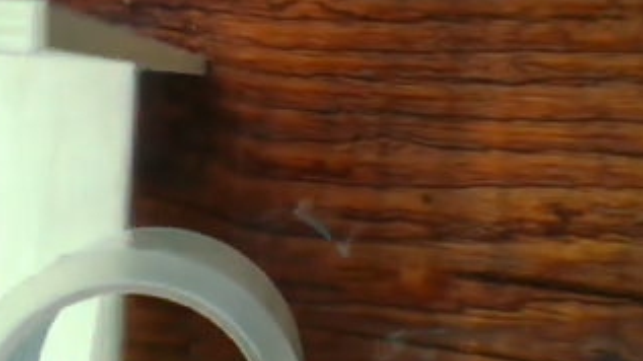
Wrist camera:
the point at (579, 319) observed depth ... 60cm
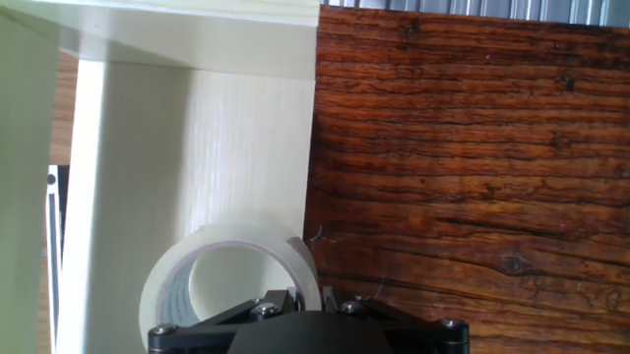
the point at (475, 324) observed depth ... 57cm
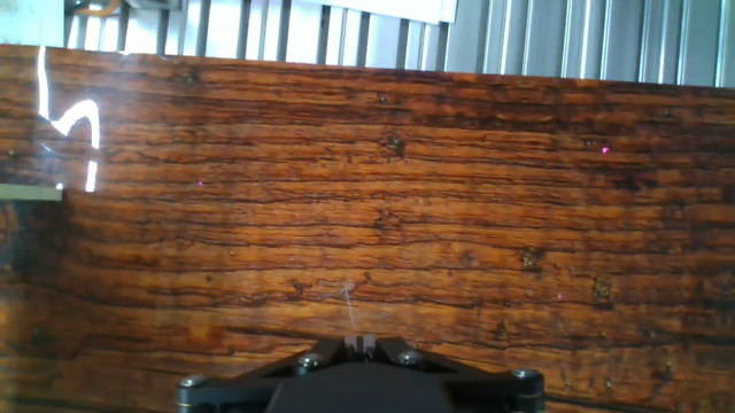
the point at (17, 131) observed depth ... 51cm
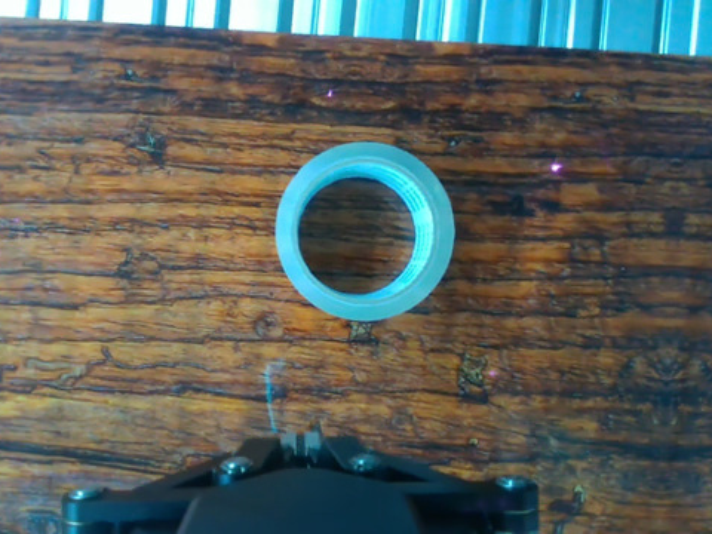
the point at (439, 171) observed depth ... 43cm
